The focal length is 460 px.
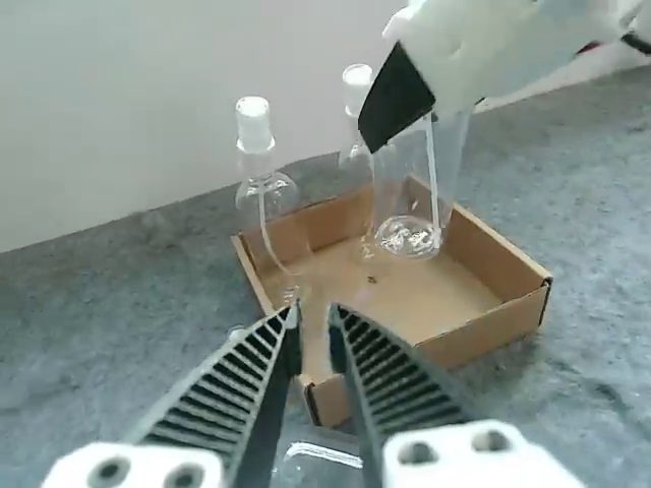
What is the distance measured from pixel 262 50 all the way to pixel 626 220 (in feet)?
1.093

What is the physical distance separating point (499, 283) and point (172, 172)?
320mm

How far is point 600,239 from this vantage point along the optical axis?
338 millimetres

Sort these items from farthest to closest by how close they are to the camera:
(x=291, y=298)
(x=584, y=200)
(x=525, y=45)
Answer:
(x=584, y=200), (x=291, y=298), (x=525, y=45)

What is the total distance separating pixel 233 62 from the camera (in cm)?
41.6

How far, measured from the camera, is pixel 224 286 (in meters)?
0.354

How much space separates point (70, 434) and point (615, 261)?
0.365 metres

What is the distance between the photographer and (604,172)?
0.404 metres

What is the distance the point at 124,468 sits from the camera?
0.239ft

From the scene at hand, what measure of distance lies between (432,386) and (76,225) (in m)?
0.440

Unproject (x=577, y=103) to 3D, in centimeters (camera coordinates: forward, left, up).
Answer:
(51.9, -28.4, 15.9)

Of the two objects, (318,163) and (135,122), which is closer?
(135,122)

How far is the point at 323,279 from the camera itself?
34.3cm

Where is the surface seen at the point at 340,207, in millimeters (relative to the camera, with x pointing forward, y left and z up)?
(361, -12, 29)

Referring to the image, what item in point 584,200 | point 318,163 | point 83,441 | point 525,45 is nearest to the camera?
point 525,45

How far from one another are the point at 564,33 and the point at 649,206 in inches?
11.65

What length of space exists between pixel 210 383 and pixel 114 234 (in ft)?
1.250

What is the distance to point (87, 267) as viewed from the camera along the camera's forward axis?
398 mm

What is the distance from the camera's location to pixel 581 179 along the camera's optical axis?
0.401 m

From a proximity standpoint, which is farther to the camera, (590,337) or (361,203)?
(361,203)

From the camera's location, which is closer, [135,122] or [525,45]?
[525,45]

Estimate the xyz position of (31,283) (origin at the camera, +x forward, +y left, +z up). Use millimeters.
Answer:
(392, 250, -33)

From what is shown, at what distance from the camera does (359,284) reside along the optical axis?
334 millimetres
